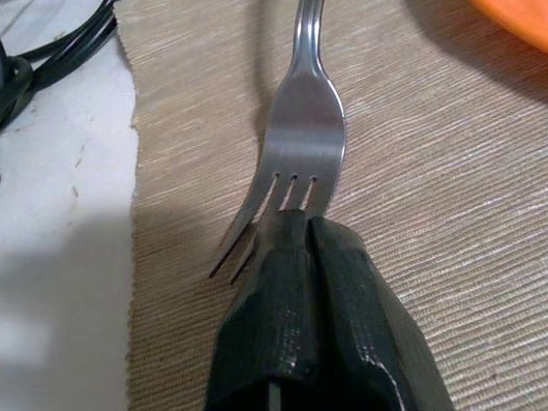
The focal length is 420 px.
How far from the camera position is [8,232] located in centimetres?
15.9

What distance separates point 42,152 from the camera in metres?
0.182

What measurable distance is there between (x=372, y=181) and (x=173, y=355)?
6.9cm

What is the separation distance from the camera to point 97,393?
107 mm

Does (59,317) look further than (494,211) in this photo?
Yes

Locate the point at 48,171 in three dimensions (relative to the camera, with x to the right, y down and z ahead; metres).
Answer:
(-0.094, -0.014, 0.173)

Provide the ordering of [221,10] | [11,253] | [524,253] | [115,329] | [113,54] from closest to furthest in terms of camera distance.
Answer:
[524,253] < [115,329] < [11,253] < [221,10] < [113,54]

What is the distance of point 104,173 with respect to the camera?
15.8 centimetres

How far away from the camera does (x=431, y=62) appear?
0.438ft

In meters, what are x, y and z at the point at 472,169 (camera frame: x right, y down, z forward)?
(0.052, -0.009, 0.110)

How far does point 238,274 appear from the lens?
0.111 metres

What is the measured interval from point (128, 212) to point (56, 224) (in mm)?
33

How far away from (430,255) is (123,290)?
0.085 meters

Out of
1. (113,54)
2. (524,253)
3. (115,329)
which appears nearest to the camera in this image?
(524,253)

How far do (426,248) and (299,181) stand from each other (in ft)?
0.131

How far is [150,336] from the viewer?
0.110 m

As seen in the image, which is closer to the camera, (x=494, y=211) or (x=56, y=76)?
(x=494, y=211)

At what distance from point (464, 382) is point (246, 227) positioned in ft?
0.211

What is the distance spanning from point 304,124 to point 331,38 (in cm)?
4.3

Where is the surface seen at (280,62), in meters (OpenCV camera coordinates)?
(0.003, -0.053, 0.155)

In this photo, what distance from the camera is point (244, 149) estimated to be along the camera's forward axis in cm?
13.7

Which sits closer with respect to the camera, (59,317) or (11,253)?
(59,317)

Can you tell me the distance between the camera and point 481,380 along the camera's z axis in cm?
8.4
